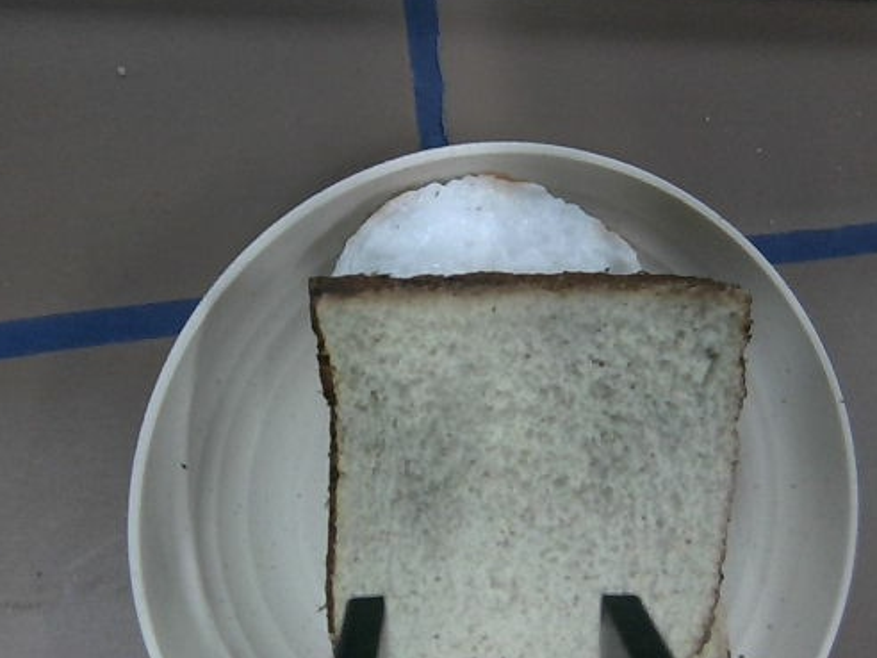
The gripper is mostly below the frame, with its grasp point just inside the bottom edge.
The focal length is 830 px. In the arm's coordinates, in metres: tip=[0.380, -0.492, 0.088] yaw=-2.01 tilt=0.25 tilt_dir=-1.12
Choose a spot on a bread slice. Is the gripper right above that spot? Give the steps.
Bread slice: pixel (537, 425)
Where the gripper would land: (449, 592)
Offset right in the image ≈ 0.020 m
Offset up in the image ≈ 0.042 m
Image right, in the arm's axes = (cos(yaw), sin(yaw)) = (cos(-2.01), sin(-2.01)) = (-0.425, -0.905)
Image up, in the arm's axes = (-sin(yaw), cos(yaw)) = (0.905, -0.425)
Move = offset right × image right + offset up × image up = 0.020 × (-0.425, -0.905) + 0.042 × (0.905, -0.425) = (0.030, -0.036) m
Target = tip + move = (0.380, -0.492) + (0.030, -0.036) = (0.410, -0.528) m
Length of the move = √(0.030² + (-0.036)²) = 0.047 m
Lined up (within 0.02 m)? 0.047 ≥ 0.02, so no
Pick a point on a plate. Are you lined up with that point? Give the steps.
Plate: pixel (232, 457)
Where the gripper would land: (449, 592)
Offset right in the image ≈ -0.055 m
Offset up in the image ≈ 0.034 m
Image right, in the arm's axes = (cos(yaw), sin(yaw)) = (cos(-2.01), sin(-2.01)) = (-0.425, -0.905)
Image up, in the arm's axes = (-sin(yaw), cos(yaw)) = (0.905, -0.425)
Move = offset right × image right + offset up × image up = -0.055 × (-0.425, -0.905) + 0.034 × (0.905, -0.425) = (0.054, 0.035) m
Target = tip + move = (0.380, -0.492) + (0.054, 0.035) = (0.434, -0.457) m
Length of the move = √(0.054² + 0.035²) = 0.064 m
Lined up (within 0.02 m)? 0.064 ≥ 0.02, so no
